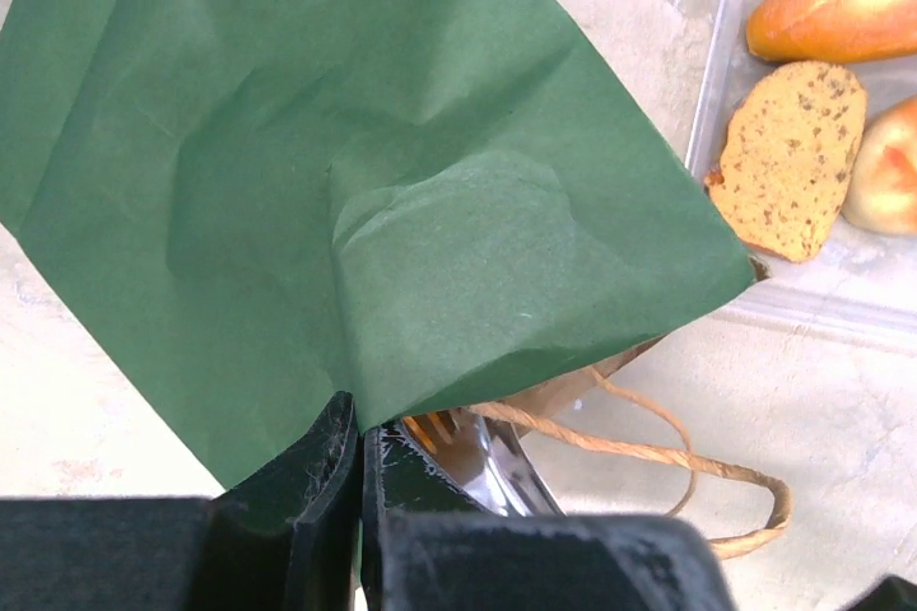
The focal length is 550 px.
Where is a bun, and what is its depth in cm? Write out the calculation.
Location: (887, 196)
Endpoints: (884, 113), (884, 232)
Apparent span = 232 - 113 = 119 px
Real span ≈ 6.6 cm
Distance from the camera = focal length * real span / apparent span = 550 * 6.6 / 119 = 30.5 cm
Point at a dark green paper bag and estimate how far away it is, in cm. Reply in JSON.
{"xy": [387, 134], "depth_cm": 13.9}
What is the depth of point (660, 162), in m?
0.119
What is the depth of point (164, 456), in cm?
36.2
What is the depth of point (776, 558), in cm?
35.1
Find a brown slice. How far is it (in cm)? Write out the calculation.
Location: (777, 185)
Endpoints: (729, 127), (848, 178)
Apparent span = sqrt((848 - 729)^2 + (178 - 127)^2) = 129 px
Real span ≈ 7.5 cm
Distance from the camera = focal length * real span / apparent span = 550 * 7.5 / 129 = 32.0 cm
